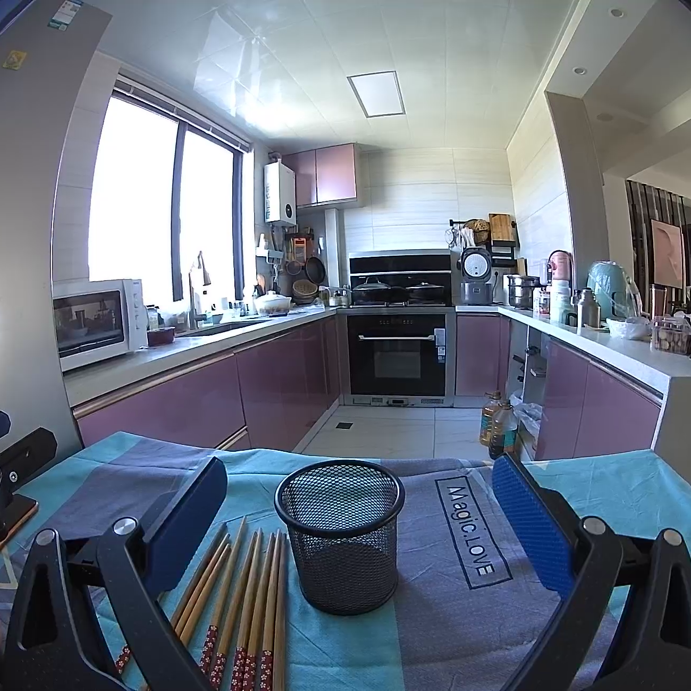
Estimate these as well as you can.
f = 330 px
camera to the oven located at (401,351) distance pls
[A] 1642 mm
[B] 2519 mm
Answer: [B]
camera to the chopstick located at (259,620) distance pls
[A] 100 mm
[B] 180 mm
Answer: [B]
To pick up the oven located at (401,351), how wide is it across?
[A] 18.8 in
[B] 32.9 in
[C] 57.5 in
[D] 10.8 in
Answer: [B]
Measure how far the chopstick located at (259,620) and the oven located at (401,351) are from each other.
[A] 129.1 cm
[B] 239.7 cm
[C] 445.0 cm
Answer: [B]
